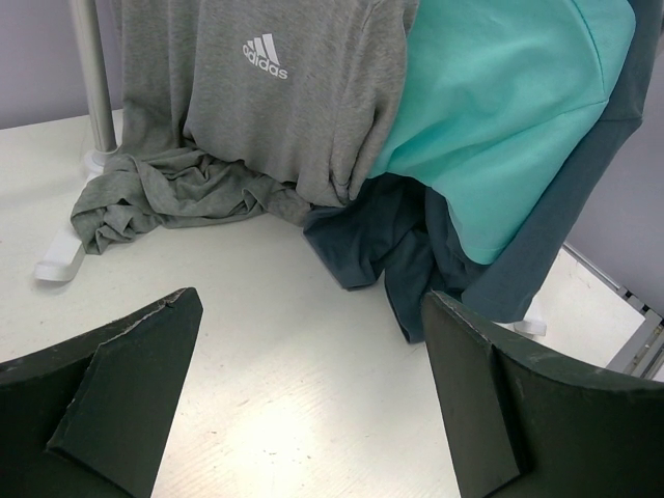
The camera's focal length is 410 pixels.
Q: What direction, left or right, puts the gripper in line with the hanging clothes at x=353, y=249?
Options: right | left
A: right
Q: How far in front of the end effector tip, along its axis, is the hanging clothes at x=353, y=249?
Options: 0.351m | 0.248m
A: 0.248m
